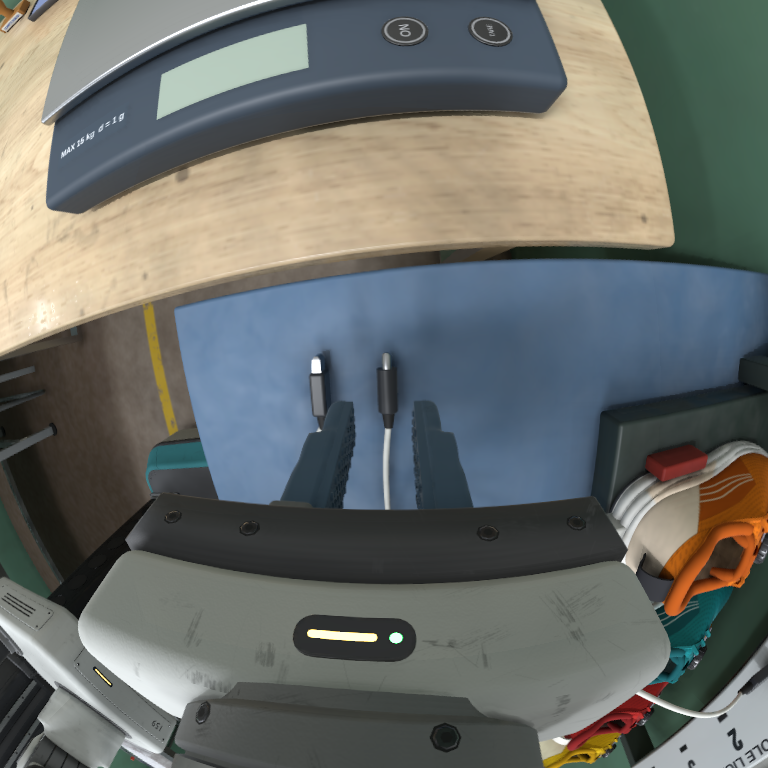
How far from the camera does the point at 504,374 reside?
0.673 ft

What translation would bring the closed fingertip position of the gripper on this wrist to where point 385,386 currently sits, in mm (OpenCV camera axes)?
(1, -15, 35)

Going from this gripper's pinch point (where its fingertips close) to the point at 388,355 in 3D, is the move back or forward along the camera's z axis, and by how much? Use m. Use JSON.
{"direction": "forward", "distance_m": 0.035}

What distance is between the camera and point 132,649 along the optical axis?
0.04 meters

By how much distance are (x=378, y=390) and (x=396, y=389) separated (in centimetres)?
1.0

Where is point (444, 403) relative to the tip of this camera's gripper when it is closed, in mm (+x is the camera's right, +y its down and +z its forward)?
(37, -5, 48)

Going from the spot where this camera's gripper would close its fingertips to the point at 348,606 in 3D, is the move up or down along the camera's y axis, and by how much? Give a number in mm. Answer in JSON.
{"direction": "down", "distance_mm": 20}

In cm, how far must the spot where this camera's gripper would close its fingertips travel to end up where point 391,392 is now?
3.8

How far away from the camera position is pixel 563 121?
0.16 m

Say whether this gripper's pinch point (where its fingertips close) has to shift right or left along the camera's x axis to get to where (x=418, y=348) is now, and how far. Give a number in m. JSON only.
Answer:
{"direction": "right", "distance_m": 0.020}

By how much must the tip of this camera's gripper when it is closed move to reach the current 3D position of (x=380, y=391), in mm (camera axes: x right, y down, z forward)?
(-2, -12, 37)

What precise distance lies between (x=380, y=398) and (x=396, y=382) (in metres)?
0.01

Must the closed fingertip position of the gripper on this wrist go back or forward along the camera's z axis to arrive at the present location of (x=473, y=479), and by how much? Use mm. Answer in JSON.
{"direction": "forward", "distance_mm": 60}

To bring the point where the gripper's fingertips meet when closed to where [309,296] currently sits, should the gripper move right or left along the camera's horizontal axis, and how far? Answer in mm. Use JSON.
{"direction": "left", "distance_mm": 44}

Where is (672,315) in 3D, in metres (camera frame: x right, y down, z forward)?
(0.205, -0.049, 0.188)

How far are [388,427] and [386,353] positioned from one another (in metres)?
0.04

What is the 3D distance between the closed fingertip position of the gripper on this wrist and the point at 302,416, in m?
0.07

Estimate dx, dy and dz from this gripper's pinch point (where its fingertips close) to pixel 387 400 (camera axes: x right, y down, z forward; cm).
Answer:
(0.2, -0.7, 3.7)

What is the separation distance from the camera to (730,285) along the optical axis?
0.18m

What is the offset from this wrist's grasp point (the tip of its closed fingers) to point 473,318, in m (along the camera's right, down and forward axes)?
(0.052, -0.055, 0.035)
